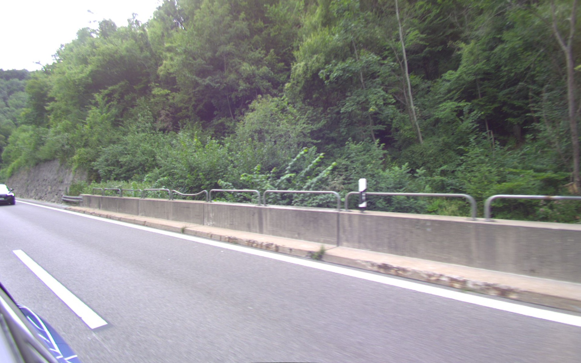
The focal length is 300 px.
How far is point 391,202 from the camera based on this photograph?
13029mm

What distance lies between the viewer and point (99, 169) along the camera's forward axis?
70.9ft

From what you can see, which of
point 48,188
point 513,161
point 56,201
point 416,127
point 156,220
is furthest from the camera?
point 48,188

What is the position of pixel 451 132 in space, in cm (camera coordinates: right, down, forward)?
(1020, -288, 1860)

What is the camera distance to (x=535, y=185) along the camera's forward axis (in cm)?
1281

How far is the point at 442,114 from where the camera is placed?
19.3 meters

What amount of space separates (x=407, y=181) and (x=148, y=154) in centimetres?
1720

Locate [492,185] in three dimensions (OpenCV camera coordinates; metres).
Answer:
(9.16, 0.23, 13.40)

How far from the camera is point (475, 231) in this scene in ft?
15.2

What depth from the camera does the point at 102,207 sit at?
15.9 meters

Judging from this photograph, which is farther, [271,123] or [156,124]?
[156,124]

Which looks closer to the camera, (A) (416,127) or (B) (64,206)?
(A) (416,127)

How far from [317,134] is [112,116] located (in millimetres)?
18254

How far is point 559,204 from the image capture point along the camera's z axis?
11.1 m

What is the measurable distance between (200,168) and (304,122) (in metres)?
6.21

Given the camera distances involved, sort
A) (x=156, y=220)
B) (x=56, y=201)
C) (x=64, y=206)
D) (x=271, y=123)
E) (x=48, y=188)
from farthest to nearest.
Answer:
1. (x=48, y=188)
2. (x=56, y=201)
3. (x=64, y=206)
4. (x=271, y=123)
5. (x=156, y=220)

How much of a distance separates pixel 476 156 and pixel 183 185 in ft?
54.6

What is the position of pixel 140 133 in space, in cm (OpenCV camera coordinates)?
(-1215, -379, 2520)

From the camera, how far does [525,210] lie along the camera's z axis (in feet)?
42.4

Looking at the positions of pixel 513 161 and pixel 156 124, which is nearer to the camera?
pixel 513 161

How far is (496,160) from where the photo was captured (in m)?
16.3

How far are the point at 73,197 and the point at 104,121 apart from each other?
308 inches

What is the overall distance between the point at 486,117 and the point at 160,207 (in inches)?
829
